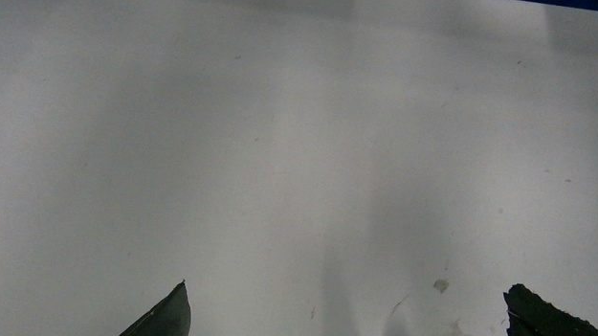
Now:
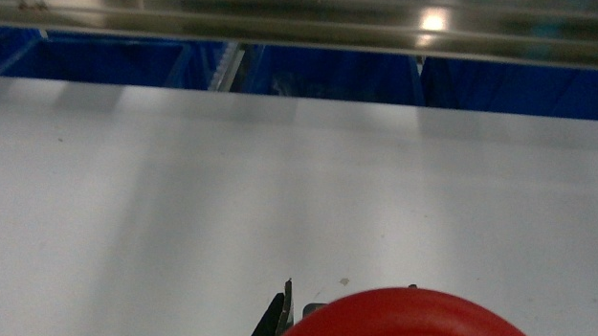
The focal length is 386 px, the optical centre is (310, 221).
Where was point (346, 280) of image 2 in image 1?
[445, 284]
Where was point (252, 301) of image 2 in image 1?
[283, 313]
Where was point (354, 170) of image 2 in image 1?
[450, 98]
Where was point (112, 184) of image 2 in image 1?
[52, 96]
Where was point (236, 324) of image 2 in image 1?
out of view
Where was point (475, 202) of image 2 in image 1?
out of view
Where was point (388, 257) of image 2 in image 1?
[512, 246]
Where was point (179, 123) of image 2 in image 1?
[167, 4]
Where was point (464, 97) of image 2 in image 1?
hidden
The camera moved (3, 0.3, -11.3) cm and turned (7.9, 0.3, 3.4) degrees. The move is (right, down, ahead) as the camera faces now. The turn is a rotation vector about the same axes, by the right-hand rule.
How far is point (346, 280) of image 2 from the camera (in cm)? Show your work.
In image 1: (445, 284)
Lens distortion: small
With the camera's turn undone = (445, 284) rotated by (-7.9, -0.3, -3.4) degrees = (452, 332)
Parallax in x = 452 - 346 = 106 px
Pixels from centre = 452 - 310 = 142 px
Depth = (focal length * move right - pixels from centre * move ahead) / parallax = (386 * 3 - 142 * (-11.3)) / 106 = (1158 - (-1604.6)) / 106 = 2762.6 / 106 = 26.1 cm
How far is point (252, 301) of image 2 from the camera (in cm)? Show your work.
In image 1: (283, 313)
Lens distortion: small
With the camera's turn undone = (283, 313) rotated by (-7.9, -0.3, -3.4) degrees = (287, 373)
Parallax in y = 373 - 301 = 72 px
Pixels from centre = 373 - 221 = 152 px
Depth = (focal length * move down - pixels from centre * move ahead) / parallax = (386 * 0.3 - 152 * (-11.3)) / 72 = (115.8 - (-1717.6)) / 72 = 1833.4 / 72 = 25.5 cm
